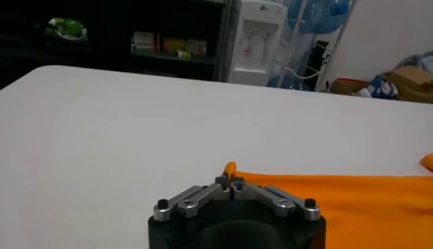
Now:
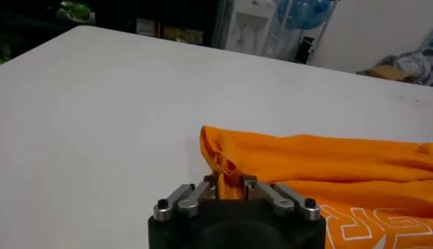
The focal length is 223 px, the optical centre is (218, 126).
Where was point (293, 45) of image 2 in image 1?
[305, 50]
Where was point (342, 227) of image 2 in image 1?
out of view
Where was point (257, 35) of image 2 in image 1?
[267, 43]
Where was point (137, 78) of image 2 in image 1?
[102, 185]
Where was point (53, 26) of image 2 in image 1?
[29, 54]
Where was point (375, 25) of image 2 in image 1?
[396, 23]
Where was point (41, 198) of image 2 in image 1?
out of view
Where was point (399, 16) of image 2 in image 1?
[424, 12]
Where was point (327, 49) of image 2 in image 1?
[343, 52]
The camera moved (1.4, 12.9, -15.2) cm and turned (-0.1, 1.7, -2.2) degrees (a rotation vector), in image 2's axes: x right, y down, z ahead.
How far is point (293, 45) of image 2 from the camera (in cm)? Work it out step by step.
Match in image 1: (305, 50)
Lens distortion: small
Corrected for the turn = (305, 50) rotated by (0.1, -1.7, 2.2) degrees = (300, 54)
Parallax in y = 54 - 45 = 9 px, too small to triangulate
Estimated depth ≈ 207.1 cm
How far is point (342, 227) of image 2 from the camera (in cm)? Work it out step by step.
Match in image 1: out of view, so can't triangulate
Estimated depth ≈ 22.9 cm
